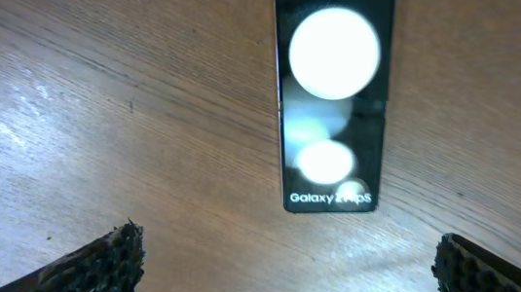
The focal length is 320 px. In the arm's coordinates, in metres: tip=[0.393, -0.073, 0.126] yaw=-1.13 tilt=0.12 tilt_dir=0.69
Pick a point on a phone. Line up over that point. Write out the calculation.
Phone: pixel (335, 5)
Spot straight below the gripper: (300, 124)
Error right in the picture ≈ 0.020 m
Error up in the picture ≈ 0.075 m
Picture right, in the arm's axes = (cos(yaw), sin(yaw)) = (cos(-1.13), sin(-1.13)) = (0.427, -0.904)
Picture up, in the arm's axes = (-sin(yaw), cos(yaw)) = (0.904, 0.427)
Move = error right * picture right + error up * picture up = 0.020 * (0.427, -0.904) + 0.075 * (0.904, 0.427) = (0.076, 0.014) m
Target = tip + move = (0.393, -0.073) + (0.076, 0.014) = (0.469, -0.059) m
Distance to move = sqrt(0.076^2 + 0.014^2) = 0.077 m
Lined up before the move (within 0.02 m)? 0.077 >= 0.02, so no
